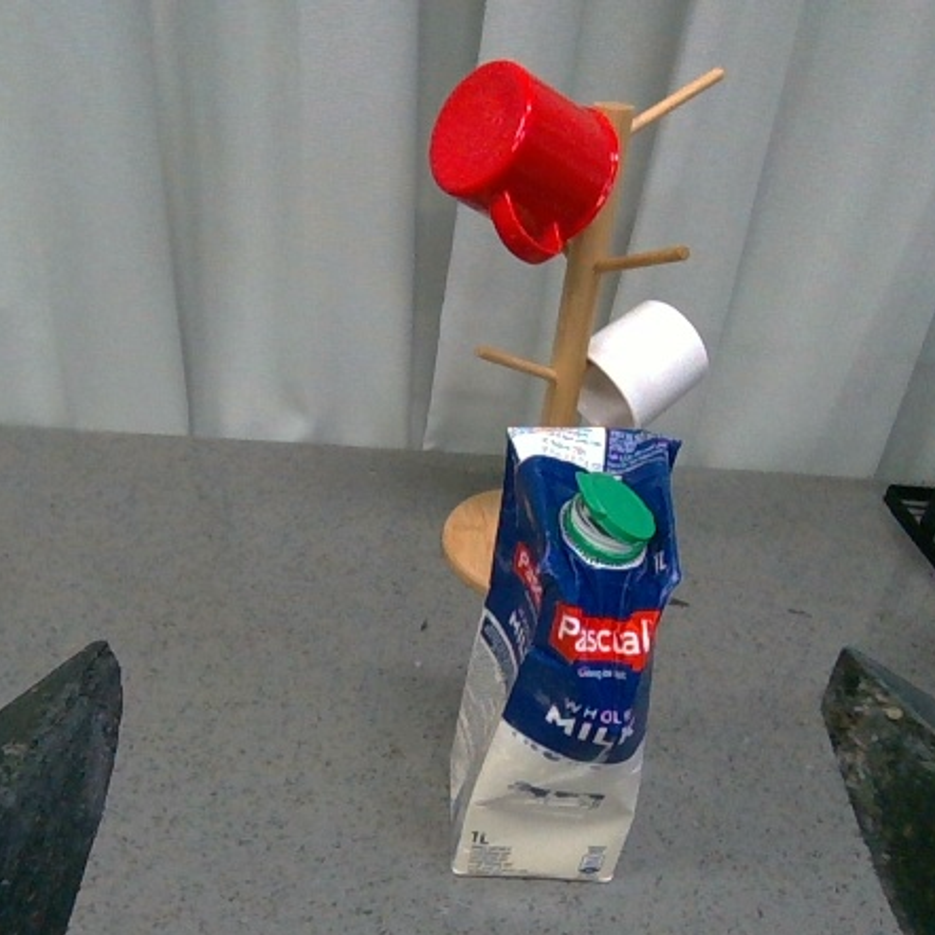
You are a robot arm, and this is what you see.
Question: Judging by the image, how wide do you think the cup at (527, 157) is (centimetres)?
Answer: around 9.2 cm

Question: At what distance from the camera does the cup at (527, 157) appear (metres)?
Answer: around 0.392 m

